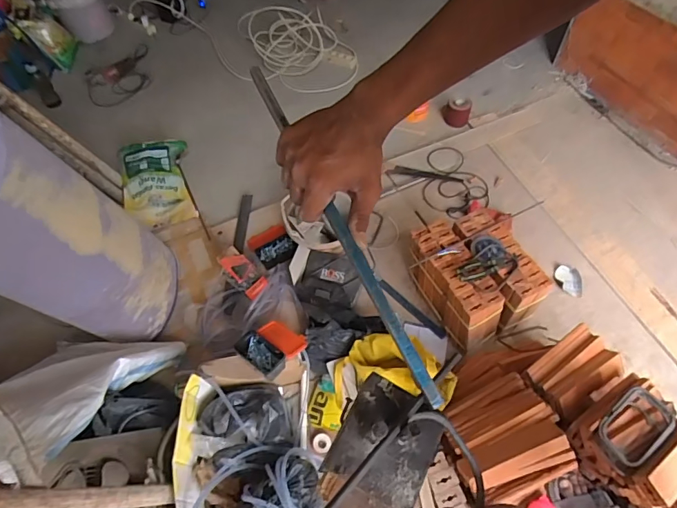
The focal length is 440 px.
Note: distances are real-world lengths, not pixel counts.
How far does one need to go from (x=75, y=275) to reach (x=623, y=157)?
6.741ft

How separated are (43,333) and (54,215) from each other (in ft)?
2.00

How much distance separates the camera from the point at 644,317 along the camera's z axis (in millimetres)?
1440

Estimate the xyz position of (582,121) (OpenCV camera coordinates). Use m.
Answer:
(1.116, -0.607, 1.982)

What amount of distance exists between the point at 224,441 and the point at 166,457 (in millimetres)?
230

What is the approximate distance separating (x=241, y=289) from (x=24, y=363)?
0.78 m

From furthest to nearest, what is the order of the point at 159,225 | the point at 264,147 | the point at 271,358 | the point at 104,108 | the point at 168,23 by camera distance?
the point at 168,23, the point at 104,108, the point at 264,147, the point at 159,225, the point at 271,358

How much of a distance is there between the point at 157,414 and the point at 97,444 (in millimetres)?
155

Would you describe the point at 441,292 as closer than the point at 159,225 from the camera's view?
Yes

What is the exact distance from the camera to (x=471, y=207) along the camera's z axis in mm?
1729

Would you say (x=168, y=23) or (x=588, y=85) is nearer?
(x=588, y=85)

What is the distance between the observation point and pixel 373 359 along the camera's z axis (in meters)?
1.29

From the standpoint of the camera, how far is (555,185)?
5.838 feet

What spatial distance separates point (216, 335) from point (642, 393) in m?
1.18

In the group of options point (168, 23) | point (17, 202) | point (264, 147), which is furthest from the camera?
point (168, 23)

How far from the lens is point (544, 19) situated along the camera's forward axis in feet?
1.14

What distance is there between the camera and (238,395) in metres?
1.19

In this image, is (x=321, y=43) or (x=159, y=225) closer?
(x=159, y=225)

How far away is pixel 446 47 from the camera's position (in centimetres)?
35.7

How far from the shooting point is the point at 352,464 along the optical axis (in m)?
0.36

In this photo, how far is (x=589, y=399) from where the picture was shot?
3.383ft

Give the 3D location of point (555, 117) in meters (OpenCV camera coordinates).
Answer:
(0.999, -0.627, 1.997)

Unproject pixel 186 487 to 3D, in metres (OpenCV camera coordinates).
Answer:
(-0.349, 0.539, 1.033)
